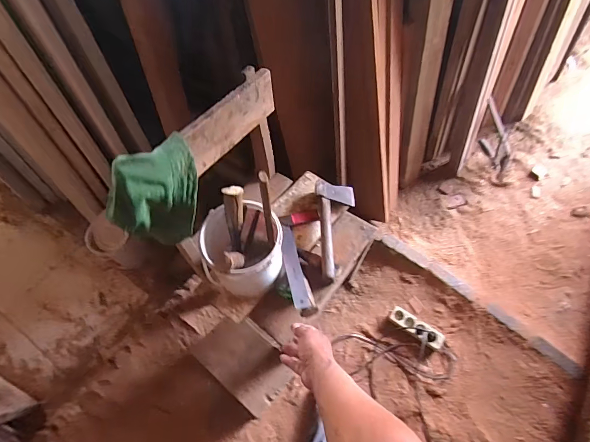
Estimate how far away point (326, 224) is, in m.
0.980
